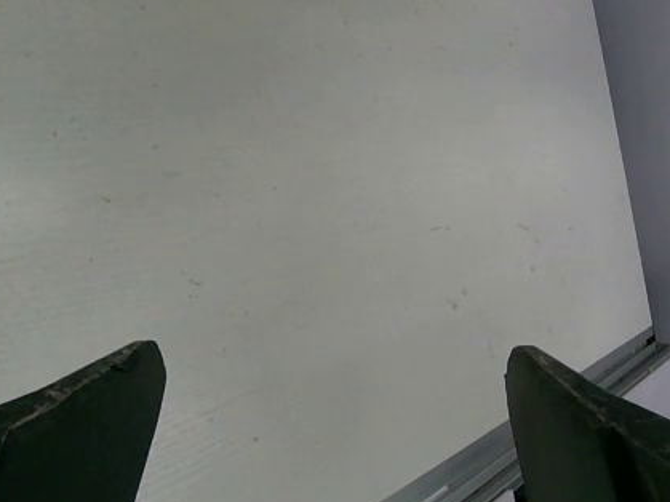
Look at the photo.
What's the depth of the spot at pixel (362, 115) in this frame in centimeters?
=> 40.9 centimeters
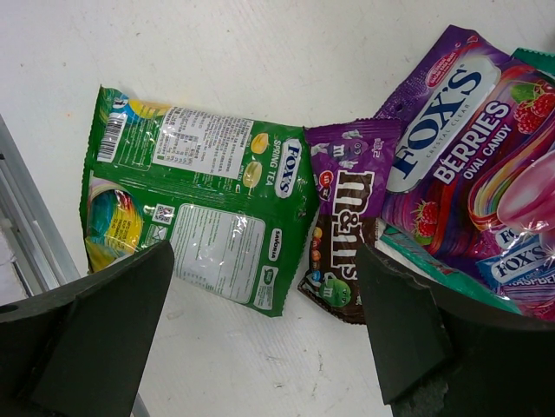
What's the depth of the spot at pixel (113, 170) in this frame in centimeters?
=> 22.3 centimeters
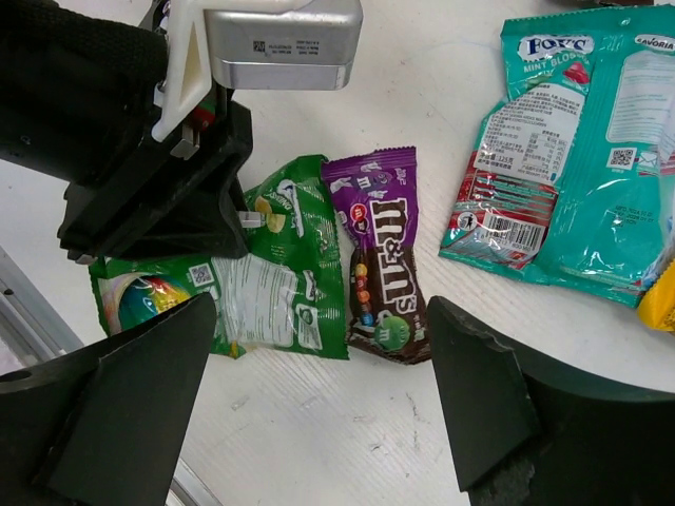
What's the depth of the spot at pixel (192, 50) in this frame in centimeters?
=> 12.8 centimeters
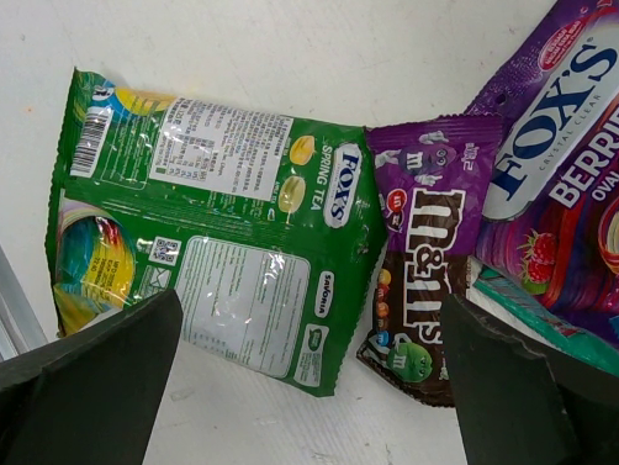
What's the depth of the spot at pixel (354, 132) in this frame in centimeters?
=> 24.1 centimeters
